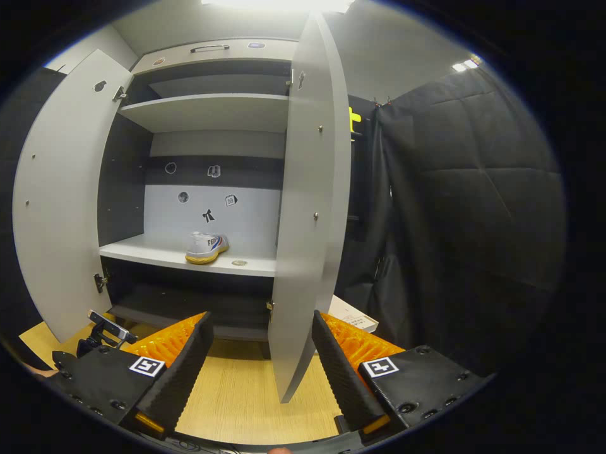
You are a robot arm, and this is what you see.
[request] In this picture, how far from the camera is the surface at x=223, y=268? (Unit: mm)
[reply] around 395 mm
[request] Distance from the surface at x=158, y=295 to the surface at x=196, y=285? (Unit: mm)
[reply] around 150 mm
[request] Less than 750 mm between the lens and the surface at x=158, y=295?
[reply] yes
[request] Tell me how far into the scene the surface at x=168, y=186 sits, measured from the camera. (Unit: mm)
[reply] around 589 mm
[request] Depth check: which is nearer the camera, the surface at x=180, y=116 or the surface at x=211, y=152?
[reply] the surface at x=180, y=116
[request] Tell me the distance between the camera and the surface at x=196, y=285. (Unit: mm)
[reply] around 611 mm
